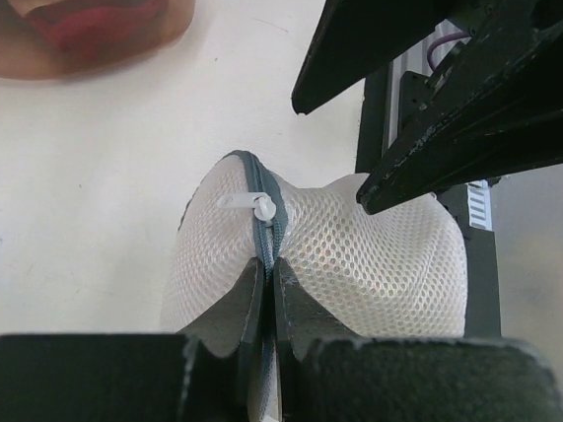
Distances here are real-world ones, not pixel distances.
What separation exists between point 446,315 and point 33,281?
1.014ft

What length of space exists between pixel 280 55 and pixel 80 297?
0.350m

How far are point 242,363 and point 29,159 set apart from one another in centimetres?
37.9

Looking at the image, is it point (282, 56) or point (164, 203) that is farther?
point (282, 56)

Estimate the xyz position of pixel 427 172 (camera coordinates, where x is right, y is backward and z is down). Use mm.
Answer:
(51, -136, -14)

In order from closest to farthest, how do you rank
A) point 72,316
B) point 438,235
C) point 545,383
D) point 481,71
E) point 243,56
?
1. point 545,383
2. point 481,71
3. point 438,235
4. point 72,316
5. point 243,56

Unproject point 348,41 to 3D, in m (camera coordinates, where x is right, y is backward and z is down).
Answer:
(0.029, -0.168, -0.073)

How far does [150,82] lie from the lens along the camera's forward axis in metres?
0.417

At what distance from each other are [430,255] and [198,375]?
15.5 cm

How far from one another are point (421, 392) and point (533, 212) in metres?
0.523

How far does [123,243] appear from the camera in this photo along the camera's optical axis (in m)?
0.338

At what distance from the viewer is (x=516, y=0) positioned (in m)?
0.099

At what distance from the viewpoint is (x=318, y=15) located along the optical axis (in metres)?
0.523

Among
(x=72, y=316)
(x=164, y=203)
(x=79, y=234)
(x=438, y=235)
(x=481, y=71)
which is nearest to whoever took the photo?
(x=481, y=71)

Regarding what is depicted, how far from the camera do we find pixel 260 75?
0.457 m

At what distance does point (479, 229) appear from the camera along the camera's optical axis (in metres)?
0.430

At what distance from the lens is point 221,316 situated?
88mm

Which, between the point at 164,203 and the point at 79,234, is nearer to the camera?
the point at 79,234

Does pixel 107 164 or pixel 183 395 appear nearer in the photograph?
pixel 183 395

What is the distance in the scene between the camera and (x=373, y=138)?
0.456 meters

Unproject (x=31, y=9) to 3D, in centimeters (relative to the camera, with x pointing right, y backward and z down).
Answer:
(-23.2, -35.4, -18.6)

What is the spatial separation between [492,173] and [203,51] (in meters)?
0.393

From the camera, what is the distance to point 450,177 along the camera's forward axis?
14.2 centimetres
